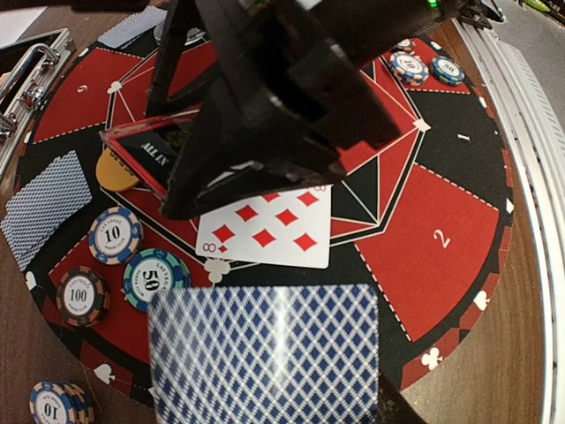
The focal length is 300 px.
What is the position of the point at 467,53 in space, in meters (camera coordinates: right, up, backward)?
(0.231, 0.219, -0.300)

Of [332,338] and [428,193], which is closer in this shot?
[332,338]

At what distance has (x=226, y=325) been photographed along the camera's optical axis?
0.064 metres

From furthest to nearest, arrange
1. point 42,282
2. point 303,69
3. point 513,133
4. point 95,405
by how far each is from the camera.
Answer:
point 513,133 > point 42,282 > point 95,405 > point 303,69

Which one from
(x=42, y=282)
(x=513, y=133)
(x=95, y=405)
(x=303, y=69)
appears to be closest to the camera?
(x=303, y=69)

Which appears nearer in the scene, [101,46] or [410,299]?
[410,299]

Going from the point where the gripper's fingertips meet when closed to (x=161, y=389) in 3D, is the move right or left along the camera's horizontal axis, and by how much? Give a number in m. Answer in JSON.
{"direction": "left", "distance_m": 0.033}

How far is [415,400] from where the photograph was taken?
15.7 centimetres

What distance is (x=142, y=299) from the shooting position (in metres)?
0.159

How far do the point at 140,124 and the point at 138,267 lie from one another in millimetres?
85

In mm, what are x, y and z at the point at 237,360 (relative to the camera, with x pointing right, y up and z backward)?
(-12, -32, -62)

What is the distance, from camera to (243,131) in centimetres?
7.0

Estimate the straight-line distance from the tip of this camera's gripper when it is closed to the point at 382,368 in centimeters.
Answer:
9.7

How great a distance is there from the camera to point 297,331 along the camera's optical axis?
65 millimetres

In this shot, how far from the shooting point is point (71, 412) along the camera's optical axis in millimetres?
120

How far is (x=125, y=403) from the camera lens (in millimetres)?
144

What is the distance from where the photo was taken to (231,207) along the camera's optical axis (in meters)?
0.193

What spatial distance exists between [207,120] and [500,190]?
252 mm

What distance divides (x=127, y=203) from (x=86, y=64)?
20.6 cm

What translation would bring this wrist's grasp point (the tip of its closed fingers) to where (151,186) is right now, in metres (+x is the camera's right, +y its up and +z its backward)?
(-0.069, 0.070, -0.040)

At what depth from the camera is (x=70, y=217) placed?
0.183 m

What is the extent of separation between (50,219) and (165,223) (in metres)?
0.101

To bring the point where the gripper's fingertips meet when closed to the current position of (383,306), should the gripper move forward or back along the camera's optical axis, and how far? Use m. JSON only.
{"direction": "forward", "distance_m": 0.085}

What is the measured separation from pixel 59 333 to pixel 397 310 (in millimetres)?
231

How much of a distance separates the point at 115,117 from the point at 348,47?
8.79 inches

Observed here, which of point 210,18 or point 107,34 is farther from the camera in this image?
point 107,34

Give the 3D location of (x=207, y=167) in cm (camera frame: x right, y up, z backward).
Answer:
(-2.6, 1.7, -9.0)
